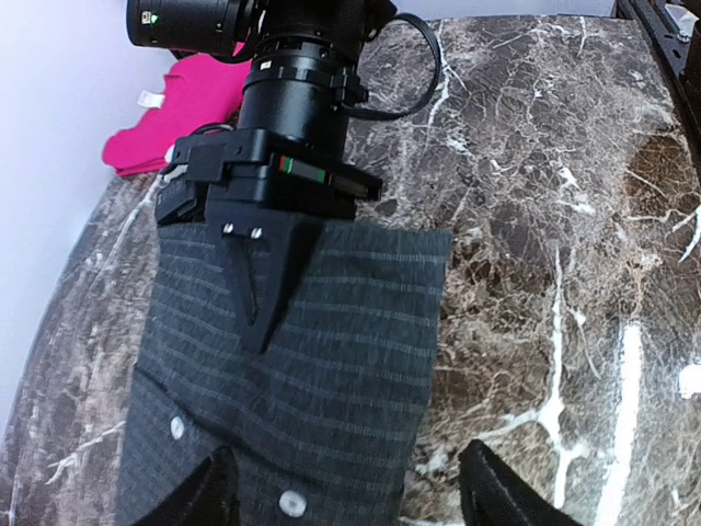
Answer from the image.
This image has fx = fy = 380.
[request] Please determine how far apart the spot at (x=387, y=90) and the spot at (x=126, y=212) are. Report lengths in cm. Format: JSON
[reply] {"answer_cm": 35.0}
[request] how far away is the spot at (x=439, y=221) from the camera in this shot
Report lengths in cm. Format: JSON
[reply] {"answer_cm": 25.1}
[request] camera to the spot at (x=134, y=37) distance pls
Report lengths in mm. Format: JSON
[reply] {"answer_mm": 149}
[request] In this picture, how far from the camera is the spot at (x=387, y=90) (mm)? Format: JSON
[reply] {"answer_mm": 341}
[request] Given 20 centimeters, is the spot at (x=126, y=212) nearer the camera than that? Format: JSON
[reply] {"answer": false}
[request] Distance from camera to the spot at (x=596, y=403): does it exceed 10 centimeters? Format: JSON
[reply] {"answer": true}
